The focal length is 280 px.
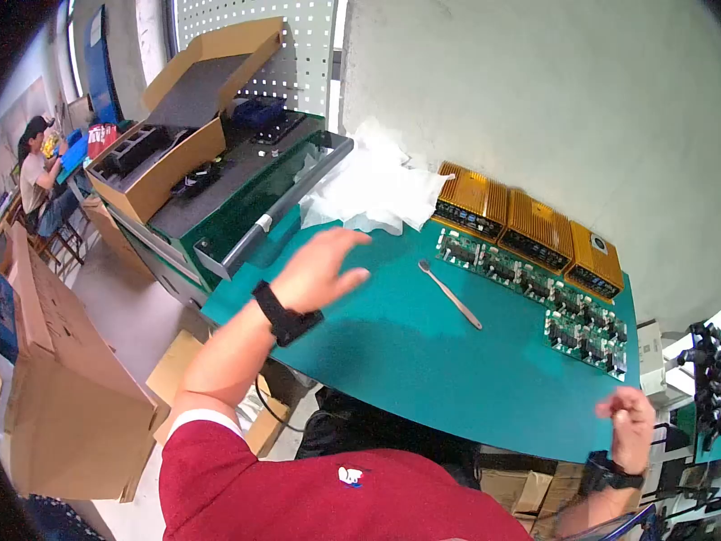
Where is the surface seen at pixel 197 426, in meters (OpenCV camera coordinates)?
(-0.168, 0.152, 0.209)

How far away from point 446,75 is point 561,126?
0.294 m

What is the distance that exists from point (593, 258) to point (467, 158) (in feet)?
1.363

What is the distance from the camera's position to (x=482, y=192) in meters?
0.587

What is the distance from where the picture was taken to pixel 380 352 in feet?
1.433

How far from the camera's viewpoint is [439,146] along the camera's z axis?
65.4 centimetres

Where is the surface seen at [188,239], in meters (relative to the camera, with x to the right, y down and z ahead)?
(-0.301, -0.055, 0.415)

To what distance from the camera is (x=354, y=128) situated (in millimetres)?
697

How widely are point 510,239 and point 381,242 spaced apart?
290 millimetres

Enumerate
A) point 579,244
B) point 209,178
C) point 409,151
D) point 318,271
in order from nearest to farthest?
point 318,271, point 209,178, point 579,244, point 409,151

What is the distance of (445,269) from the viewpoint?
1.735 ft

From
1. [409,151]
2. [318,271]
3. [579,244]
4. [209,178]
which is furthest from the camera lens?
[409,151]

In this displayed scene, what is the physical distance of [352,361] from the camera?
42.6 centimetres

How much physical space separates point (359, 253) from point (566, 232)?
20.11 inches

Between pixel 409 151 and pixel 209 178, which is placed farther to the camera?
pixel 409 151

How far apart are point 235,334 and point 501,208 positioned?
22.85 inches

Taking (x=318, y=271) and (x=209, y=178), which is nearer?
(x=318, y=271)

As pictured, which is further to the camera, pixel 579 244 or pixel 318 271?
pixel 579 244

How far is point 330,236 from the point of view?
33.8cm

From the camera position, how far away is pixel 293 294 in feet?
0.973

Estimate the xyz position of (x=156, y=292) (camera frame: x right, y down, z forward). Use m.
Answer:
(-1.301, 0.122, 1.412)

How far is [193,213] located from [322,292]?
1.055 ft

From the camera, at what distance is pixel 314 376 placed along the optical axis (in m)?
0.412
